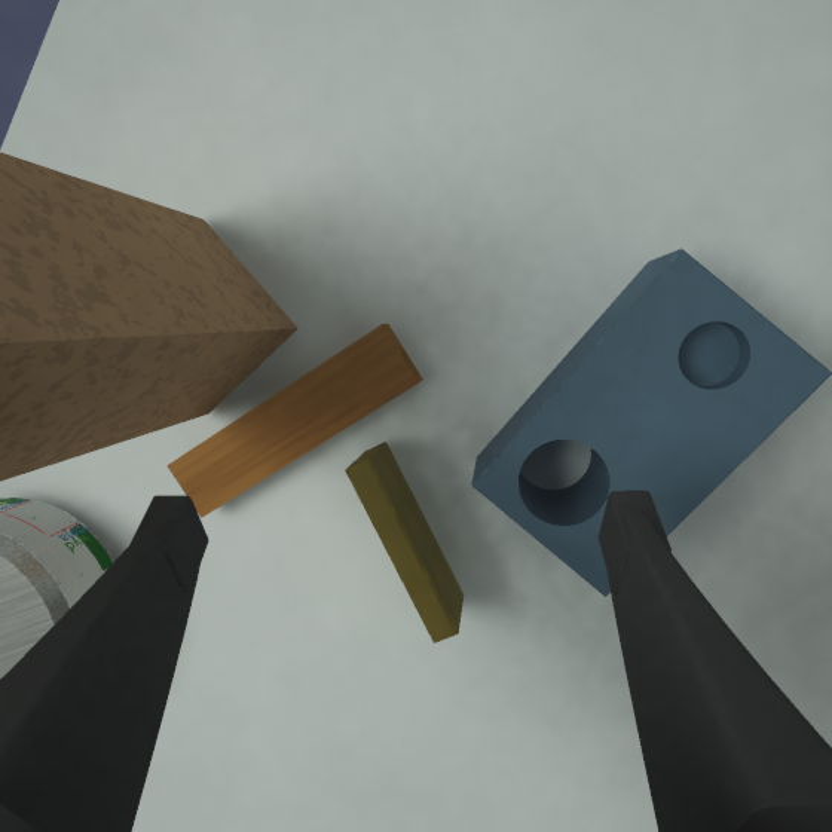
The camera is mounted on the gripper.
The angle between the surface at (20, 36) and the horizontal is 90 degrees.
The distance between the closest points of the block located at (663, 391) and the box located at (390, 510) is 0.026 meters.
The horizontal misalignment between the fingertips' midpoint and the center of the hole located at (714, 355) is 0.083 meters.
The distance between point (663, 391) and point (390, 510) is 0.085 meters.
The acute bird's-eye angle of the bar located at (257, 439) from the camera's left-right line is 32 degrees.
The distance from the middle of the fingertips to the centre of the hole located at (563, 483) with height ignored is 0.039 meters.
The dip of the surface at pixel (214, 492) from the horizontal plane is 0 degrees.
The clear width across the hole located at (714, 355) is 0.018 meters.
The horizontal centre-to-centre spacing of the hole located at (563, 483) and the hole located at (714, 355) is 0.051 meters.
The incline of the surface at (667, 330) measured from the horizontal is 0 degrees.
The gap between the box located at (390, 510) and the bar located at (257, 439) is 0.011 meters.
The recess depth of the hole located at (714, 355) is 0.007 meters.
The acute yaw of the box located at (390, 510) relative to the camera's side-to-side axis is 63 degrees.
